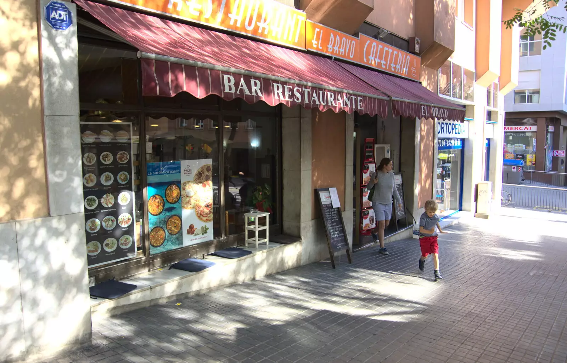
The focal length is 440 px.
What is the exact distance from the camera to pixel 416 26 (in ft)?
40.1

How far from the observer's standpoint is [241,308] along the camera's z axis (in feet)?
18.3

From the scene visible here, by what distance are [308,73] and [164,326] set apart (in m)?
4.02

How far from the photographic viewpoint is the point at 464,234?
12.5 metres

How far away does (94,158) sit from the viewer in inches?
211

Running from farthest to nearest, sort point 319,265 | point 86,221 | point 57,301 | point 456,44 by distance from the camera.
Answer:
point 456,44 → point 319,265 → point 86,221 → point 57,301

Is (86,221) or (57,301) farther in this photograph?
(86,221)

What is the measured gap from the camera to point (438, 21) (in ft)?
39.5

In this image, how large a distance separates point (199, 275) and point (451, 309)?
3.46 m

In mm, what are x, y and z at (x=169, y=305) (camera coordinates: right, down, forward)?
(-1389, 1518, 5383)

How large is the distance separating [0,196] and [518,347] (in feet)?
17.9

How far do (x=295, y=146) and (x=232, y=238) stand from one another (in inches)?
76.3

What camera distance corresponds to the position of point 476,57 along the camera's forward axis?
1644cm

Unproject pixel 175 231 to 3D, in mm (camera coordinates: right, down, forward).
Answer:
(-1568, 721, 6395)

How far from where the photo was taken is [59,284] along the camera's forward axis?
161 inches

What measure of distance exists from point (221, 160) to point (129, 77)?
1937 mm

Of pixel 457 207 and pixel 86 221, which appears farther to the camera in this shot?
pixel 457 207

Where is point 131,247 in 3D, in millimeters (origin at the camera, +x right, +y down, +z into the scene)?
(-1989, 868, 5770)

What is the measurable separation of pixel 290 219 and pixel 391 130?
201 inches

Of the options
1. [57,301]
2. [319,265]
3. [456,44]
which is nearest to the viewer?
[57,301]

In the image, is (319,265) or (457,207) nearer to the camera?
(319,265)

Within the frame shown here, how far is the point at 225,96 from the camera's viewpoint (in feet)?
15.1

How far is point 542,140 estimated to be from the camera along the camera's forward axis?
3462 centimetres
